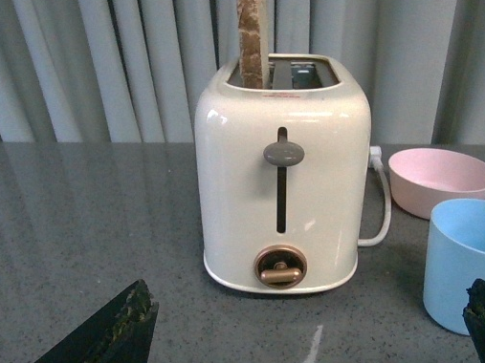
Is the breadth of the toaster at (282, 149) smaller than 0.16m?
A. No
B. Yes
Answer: B.
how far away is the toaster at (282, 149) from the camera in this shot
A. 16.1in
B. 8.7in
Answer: B.
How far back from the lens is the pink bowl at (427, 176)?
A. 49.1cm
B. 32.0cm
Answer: A.
